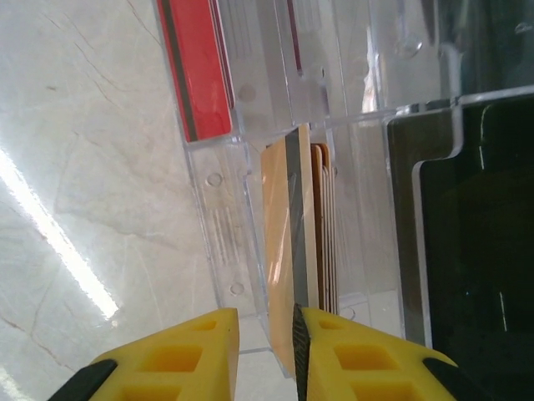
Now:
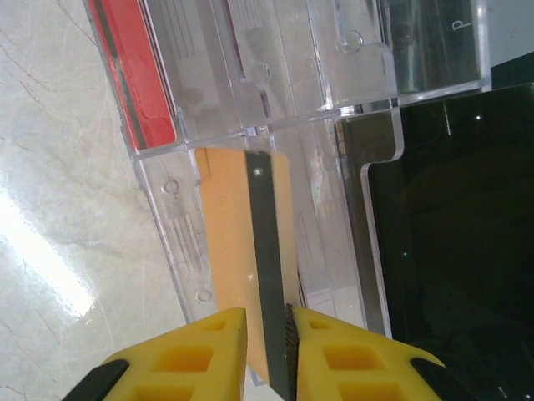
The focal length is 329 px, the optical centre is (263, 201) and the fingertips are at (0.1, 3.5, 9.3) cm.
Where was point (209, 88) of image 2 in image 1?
[262, 87]
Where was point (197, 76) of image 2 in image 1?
[252, 76]
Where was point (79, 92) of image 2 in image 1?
[146, 92]
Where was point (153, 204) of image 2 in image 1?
[197, 195]
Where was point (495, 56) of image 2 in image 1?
out of view
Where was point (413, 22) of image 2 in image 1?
[472, 27]
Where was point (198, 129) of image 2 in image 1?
[246, 124]
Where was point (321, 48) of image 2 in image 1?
[379, 51]
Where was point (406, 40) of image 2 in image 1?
[464, 45]
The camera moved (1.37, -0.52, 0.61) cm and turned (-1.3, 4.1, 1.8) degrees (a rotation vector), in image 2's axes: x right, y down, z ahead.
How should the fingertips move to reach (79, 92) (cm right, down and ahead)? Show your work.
Match in image 1: (146, 92)
Lens distortion: small
With the camera's turn undone = (146, 92) rotated by (1.3, -4.1, -1.8) degrees = (114, 85)
Shift in x = 114 - 79 = 35 px
Pixels from centre = 114 - 263 = -149 px
Depth = (focal length * move right - pixels from centre * move ahead) / shift = (329 * 1.37 - (-149) * 0.61) / 35 = (450.73 - (-90.89)) / 35 = 541.62 / 35 = 15.5 cm
Right of the camera = (x - centre x) * depth / focal length = (79 - 263) * 15.5 / 329 = -8.7 cm
Down from the camera = (y - centre y) * depth / focal length = (92 - 201) * 15.5 / 329 = -5.1 cm
Offset = (right, down, depth) - fingertips = (-8.7, -5.1, 15.5) - (0.1, 3.5, 9.3) = (-8.8, -8.6, 6.2) cm
Between the fingers? no
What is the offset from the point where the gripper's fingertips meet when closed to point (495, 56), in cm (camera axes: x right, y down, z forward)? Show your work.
Match in image 1: out of view, so can't triangulate
Estimated depth ≈ 13.1 cm
Right of the camera ≈ 9.4 cm
Down from the camera ≈ -5.9 cm
Offset = (right, down, depth) - fingertips = (9.4, -5.9, 13.1) - (0.1, 3.5, 9.3) = (9.3, -9.4, 3.8) cm
Between the fingers? no
